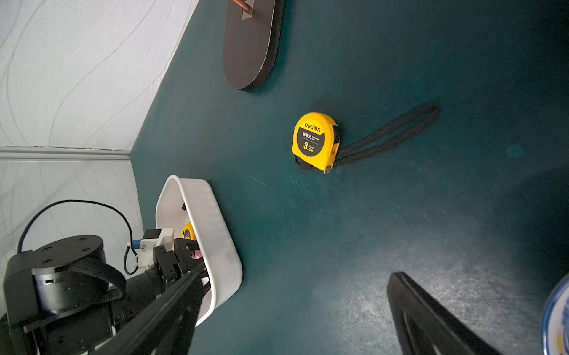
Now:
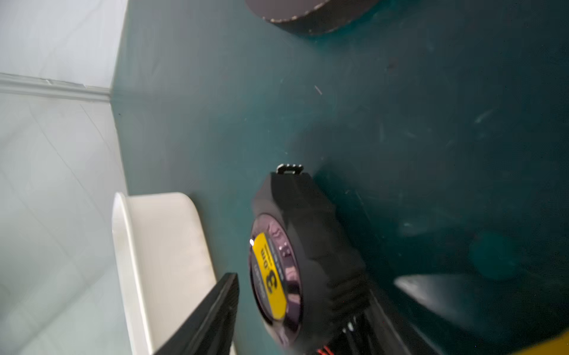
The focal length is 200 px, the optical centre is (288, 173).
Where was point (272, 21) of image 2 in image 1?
[237, 93]
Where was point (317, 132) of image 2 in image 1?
[256, 124]
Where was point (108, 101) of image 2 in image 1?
[128, 159]
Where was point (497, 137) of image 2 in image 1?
[290, 109]
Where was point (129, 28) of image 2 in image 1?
[155, 108]
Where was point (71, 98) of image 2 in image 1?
[102, 159]
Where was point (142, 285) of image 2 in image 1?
[187, 207]
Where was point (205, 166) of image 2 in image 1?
[212, 162]
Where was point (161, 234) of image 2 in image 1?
[193, 191]
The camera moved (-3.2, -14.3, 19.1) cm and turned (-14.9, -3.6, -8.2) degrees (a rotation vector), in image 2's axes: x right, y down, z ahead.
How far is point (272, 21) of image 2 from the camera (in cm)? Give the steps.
In image 1: (237, 93)
Lens distortion: small, but non-square pixels can throw off triangulation
Estimated depth ~ 10.2 cm
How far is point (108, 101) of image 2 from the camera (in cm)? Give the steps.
In image 1: (128, 159)
Lens distortion: small
Without the rotation = (128, 159) rotated by (14.9, 3.6, 8.2) degrees = (145, 84)
Parallax in x = 145 - 108 = 37 px
Pixels from centre = 145 - 288 = -143 px
Depth = (focal length * move right - pixels from centre * move ahead) / parallax = (200 * (-3.2) - (-143) * 19.1) / 37 = (-640 - (-2731.3)) / 37 = 2091.3 / 37 = 56.5 cm
